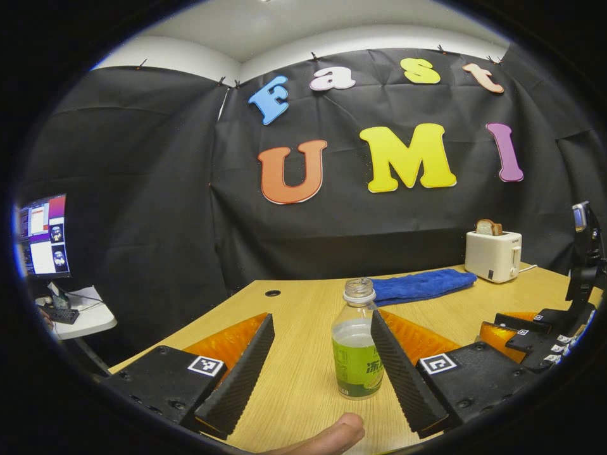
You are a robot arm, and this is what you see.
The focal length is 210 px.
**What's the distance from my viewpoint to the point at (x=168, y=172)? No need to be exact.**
25 inches

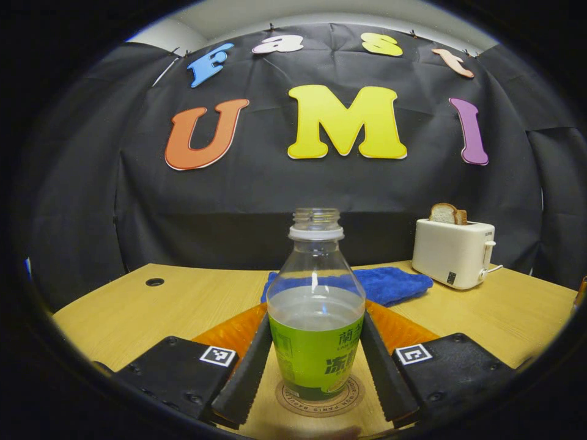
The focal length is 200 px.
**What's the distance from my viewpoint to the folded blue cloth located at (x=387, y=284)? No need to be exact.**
12 inches

